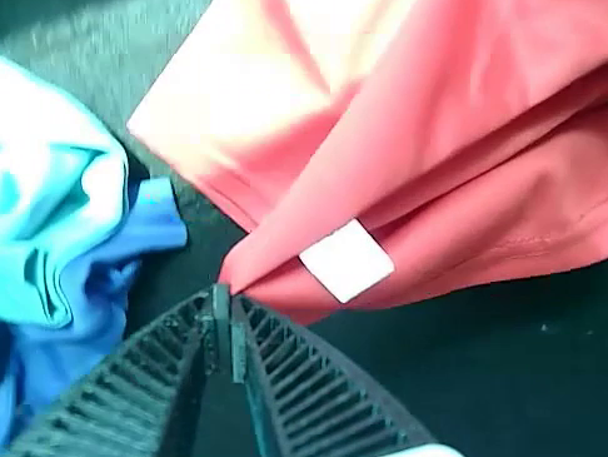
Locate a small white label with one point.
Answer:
(347, 263)

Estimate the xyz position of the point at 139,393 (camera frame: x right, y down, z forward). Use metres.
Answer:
(-0.028, 0.028, 0.095)

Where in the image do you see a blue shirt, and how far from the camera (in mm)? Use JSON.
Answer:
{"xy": [78, 346], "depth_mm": 284}

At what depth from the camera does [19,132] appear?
0.903ft

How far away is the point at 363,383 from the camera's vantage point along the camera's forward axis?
99 millimetres

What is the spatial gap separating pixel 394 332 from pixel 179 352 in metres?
0.185

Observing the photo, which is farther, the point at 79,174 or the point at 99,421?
the point at 79,174

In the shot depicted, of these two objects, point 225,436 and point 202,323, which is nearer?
point 202,323

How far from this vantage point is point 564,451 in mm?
276

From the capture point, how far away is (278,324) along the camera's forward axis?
0.396 ft

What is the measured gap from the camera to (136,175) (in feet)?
0.950

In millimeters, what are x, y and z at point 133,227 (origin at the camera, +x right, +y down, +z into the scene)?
(-85, -1, 281)

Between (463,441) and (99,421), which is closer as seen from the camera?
(99,421)

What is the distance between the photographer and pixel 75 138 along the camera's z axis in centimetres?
27.1

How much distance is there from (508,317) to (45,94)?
25.0cm

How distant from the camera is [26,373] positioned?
0.961 feet

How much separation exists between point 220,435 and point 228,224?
0.366 ft

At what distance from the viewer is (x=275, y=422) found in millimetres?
93
